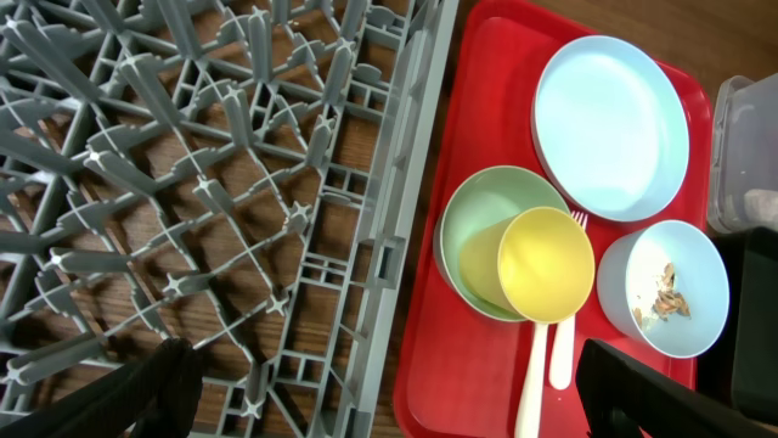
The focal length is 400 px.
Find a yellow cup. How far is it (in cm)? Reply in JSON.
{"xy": [525, 257], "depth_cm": 32.2}
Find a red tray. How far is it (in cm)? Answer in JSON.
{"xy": [466, 351], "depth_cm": 33.2}
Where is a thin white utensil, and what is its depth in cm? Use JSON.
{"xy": [561, 369], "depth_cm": 34.5}
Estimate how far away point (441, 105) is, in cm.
34.8
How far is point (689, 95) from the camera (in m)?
0.43
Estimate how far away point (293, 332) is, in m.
0.29
